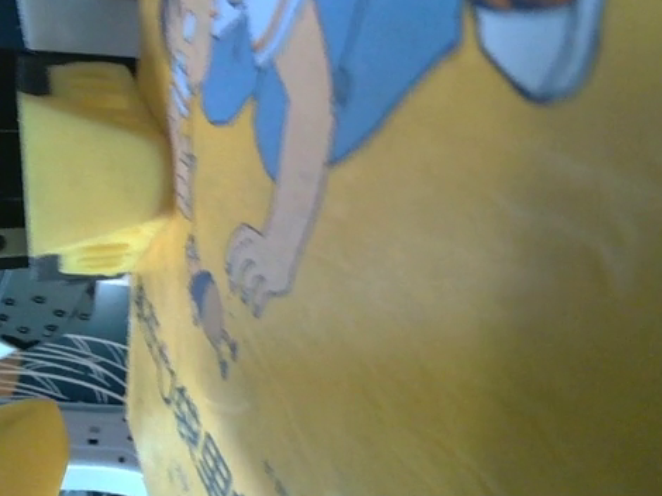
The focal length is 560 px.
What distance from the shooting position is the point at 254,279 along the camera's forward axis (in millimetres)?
82

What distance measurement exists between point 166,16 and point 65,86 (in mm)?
42

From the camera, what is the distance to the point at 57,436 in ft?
0.30

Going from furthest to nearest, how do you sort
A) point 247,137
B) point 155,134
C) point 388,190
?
point 155,134 > point 247,137 > point 388,190

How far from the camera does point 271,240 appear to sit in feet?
0.25

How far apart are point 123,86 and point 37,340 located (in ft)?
0.70

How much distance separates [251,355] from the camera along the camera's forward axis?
88 mm

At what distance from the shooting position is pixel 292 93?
6.7 centimetres

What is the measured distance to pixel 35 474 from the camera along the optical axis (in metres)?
0.09

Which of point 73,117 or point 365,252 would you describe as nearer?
point 365,252

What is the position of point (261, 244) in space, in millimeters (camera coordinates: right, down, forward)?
(-10, -1, 79)

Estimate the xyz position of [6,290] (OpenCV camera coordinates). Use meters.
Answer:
(-0.156, 0.021, 0.264)

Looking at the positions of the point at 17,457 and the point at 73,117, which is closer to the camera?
the point at 17,457

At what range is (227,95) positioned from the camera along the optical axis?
8.1cm

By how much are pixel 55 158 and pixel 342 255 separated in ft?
0.24

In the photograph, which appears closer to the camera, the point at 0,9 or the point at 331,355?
the point at 331,355

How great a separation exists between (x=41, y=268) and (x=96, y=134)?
3.8 cm

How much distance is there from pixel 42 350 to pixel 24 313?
0.47 meters

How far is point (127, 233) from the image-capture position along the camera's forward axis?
0.368 ft

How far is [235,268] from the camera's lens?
0.286ft

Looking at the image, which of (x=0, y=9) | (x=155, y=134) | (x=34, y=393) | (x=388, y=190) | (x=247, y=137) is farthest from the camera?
(x=34, y=393)

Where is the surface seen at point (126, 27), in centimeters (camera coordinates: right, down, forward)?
(-6.6, -7.1, 17.3)

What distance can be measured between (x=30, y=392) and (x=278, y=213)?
2.392ft
